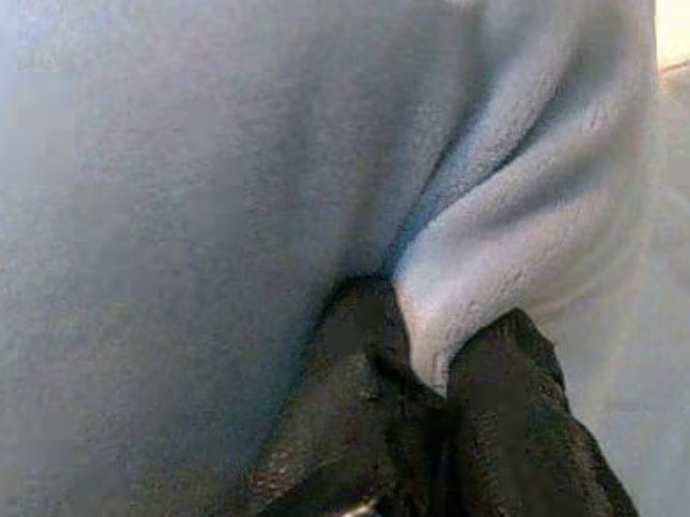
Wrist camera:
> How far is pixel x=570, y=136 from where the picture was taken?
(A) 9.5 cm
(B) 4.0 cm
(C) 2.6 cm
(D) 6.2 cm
A
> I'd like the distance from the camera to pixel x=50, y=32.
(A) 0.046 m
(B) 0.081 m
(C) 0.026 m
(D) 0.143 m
B
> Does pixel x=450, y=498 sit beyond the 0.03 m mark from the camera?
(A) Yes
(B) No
A
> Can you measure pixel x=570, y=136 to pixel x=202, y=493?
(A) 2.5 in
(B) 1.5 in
A
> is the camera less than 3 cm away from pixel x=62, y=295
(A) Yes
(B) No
B
